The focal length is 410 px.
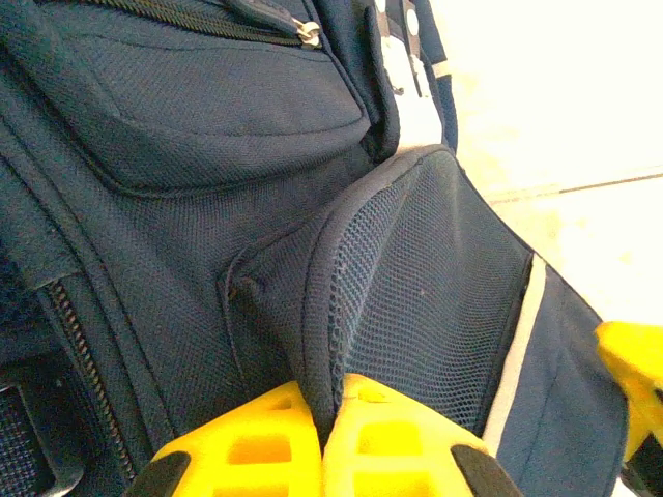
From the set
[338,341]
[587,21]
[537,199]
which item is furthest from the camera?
[537,199]

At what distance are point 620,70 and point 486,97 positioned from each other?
0.154 m

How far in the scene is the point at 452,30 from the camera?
45.6cm

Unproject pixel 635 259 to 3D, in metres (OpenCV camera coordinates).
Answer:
(0.497, 0.016, 0.648)

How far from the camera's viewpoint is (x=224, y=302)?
0.334 feet

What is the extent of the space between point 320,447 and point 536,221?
0.625 m

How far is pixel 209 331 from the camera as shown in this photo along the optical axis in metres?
0.099

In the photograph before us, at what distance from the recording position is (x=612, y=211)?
68.6 centimetres

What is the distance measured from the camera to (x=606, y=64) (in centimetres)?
47.3

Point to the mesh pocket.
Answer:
(435,300)

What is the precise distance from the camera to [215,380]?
0.096m

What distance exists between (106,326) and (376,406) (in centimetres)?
5.7

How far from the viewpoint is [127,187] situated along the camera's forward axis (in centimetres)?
9.4

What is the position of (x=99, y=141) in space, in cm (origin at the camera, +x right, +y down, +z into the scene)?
(-4.9, -2.4, 8.8)

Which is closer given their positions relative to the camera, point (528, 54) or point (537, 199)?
point (528, 54)

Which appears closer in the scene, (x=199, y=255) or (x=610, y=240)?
(x=199, y=255)

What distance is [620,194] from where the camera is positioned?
0.685 meters

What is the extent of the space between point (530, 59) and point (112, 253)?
1.774 ft
